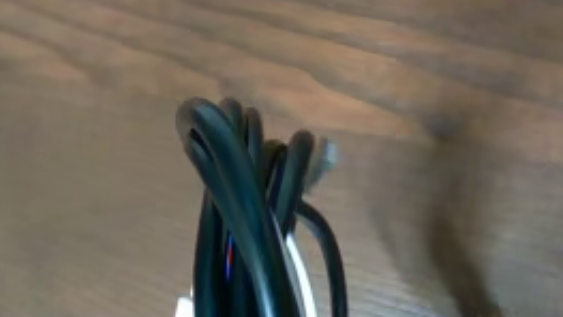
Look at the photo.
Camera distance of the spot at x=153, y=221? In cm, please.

Roughly 30.6 centimetres from the viewpoint.

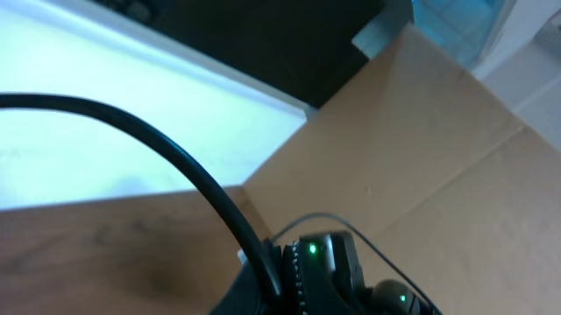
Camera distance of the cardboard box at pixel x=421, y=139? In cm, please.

Roughly 79.4 centimetres from the viewpoint.

